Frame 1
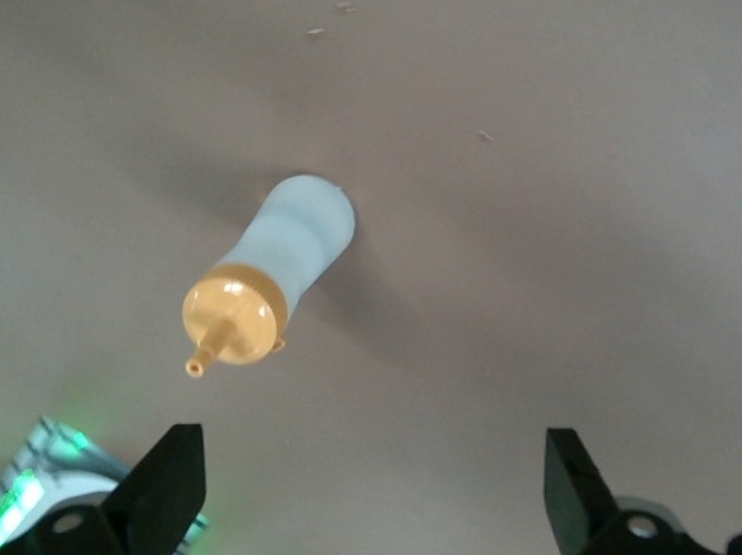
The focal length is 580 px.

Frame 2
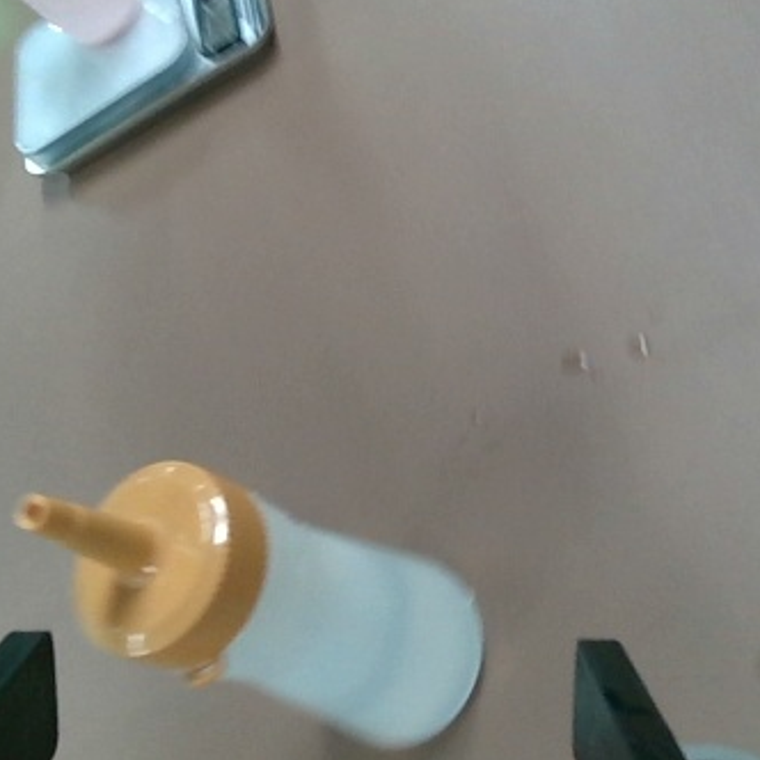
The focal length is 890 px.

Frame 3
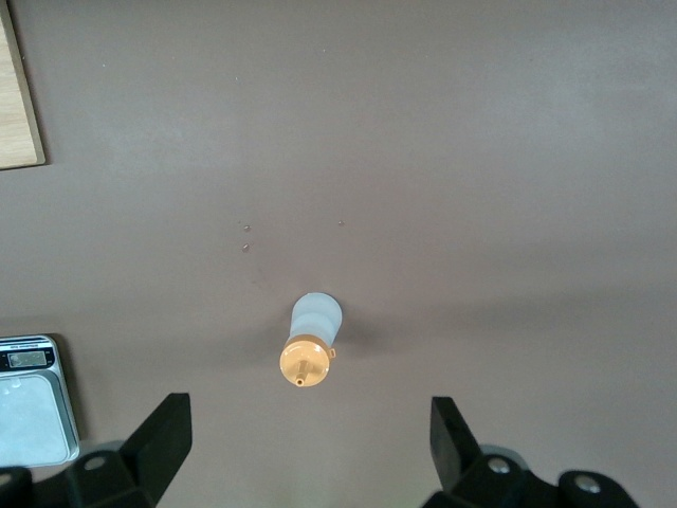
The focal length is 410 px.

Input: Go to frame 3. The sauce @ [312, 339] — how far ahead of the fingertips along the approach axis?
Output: About 26.9 centimeters along the axis.
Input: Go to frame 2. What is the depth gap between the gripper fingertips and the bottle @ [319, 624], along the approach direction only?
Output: Approximately 9.0 centimeters.
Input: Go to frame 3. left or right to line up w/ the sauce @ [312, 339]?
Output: Left, judging by the image.
